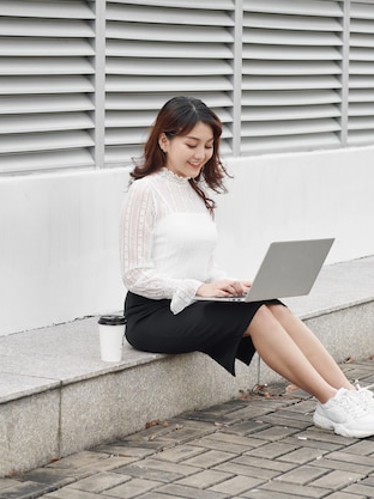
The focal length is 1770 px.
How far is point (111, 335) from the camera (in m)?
7.39
